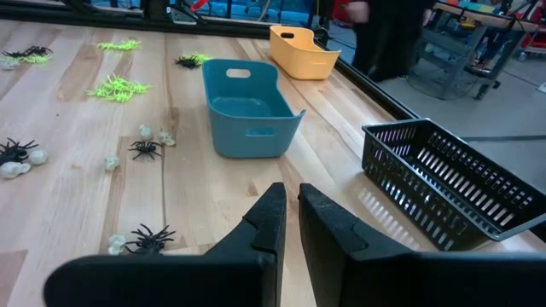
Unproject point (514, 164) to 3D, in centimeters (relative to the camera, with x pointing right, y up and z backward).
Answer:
(173.8, -9.2, -195.4)

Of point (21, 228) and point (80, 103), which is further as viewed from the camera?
point (80, 103)

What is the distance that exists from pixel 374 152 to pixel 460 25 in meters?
3.276

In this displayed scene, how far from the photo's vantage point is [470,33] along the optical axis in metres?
2.736

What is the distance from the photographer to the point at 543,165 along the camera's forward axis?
2018 millimetres

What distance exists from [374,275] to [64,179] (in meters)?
0.338

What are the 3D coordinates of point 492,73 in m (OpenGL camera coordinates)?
(2.354, 0.824, -2.912)

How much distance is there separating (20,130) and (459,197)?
54.6 cm

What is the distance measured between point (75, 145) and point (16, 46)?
0.334m

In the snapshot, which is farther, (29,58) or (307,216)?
(29,58)

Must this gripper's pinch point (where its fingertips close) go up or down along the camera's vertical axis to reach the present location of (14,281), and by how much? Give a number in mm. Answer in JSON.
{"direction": "down", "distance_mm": 79}

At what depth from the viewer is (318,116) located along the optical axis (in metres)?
0.475

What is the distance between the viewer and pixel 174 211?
0.278 meters

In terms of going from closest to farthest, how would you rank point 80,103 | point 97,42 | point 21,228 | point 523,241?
point 21,228, point 523,241, point 80,103, point 97,42

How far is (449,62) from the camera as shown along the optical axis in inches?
118.10

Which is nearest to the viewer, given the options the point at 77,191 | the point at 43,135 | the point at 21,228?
the point at 21,228

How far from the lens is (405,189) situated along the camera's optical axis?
0.982ft

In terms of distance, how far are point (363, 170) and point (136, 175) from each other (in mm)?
282

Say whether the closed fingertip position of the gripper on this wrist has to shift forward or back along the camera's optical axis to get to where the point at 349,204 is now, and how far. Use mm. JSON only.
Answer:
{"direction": "forward", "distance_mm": 207}

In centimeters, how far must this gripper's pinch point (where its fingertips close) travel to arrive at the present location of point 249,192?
20.9

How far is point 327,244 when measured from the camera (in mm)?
72

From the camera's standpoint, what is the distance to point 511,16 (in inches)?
96.28

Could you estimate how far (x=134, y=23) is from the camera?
0.670 m

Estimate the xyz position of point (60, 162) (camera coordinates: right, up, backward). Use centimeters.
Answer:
(-23.5, -1.2, -30.6)

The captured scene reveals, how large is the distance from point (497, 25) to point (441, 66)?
2.095 ft

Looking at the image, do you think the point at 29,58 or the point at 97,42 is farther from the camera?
the point at 97,42

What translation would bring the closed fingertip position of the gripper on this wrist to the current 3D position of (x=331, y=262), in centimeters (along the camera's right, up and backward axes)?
(0.5, -0.9, 4.0)
